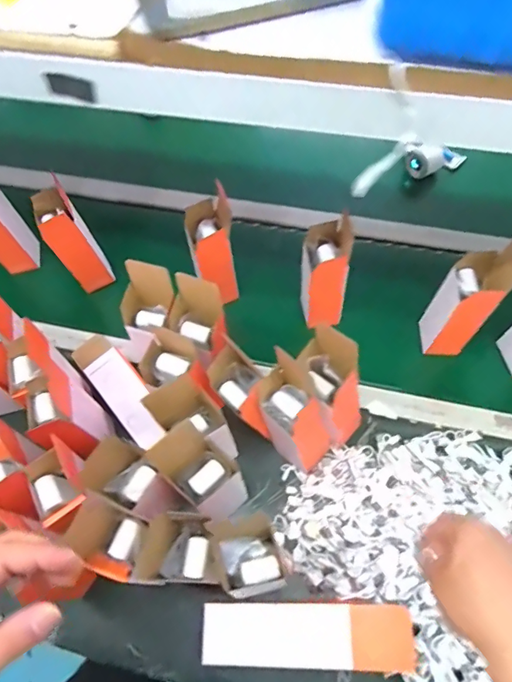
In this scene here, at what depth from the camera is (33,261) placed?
904mm

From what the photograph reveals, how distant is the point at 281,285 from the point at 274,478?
0.38 meters

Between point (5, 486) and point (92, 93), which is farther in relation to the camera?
point (5, 486)

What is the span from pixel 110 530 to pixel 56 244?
17.82 inches

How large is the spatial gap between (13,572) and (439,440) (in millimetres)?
589

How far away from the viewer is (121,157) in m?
1.29

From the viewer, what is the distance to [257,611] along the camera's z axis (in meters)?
0.59

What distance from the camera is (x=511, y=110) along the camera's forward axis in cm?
30.0

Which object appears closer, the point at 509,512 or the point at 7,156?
the point at 509,512

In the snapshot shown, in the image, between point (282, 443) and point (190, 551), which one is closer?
point (190, 551)

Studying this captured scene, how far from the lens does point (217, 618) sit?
591 millimetres

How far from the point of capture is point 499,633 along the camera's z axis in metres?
0.32

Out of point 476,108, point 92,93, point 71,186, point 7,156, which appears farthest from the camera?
point 7,156

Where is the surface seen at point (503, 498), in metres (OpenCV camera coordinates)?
(0.335, 0.213, 0.643)

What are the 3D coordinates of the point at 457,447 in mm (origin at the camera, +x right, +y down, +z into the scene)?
(297, 156, 697)

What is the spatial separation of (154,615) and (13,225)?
666mm

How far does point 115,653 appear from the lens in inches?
24.54

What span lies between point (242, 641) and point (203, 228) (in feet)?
1.82

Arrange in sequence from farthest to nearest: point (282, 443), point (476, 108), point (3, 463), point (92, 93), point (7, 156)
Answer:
point (7, 156), point (282, 443), point (3, 463), point (92, 93), point (476, 108)

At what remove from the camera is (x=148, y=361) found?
61.6 centimetres

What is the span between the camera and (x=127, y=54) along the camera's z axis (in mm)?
326

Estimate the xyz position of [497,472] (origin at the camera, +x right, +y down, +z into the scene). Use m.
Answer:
(0.341, 0.185, 0.672)

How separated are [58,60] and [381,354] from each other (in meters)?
0.95
